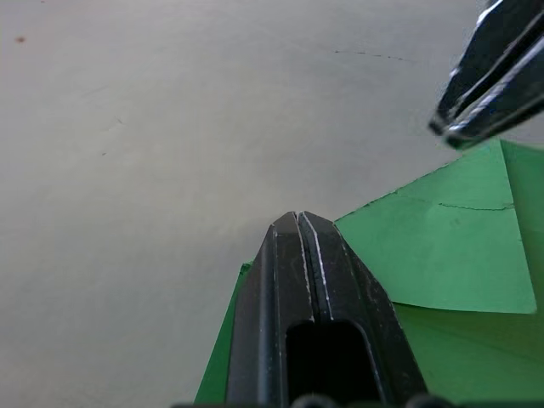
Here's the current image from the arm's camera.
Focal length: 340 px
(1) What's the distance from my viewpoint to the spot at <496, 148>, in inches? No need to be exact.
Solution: 4
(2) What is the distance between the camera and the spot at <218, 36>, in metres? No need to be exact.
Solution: 0.16
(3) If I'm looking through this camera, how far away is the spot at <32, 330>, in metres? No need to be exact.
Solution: 0.09
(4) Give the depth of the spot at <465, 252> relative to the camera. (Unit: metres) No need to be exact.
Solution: 0.09
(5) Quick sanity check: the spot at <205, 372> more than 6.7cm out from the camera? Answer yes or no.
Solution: yes
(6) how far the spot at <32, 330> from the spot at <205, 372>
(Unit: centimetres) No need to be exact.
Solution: 5
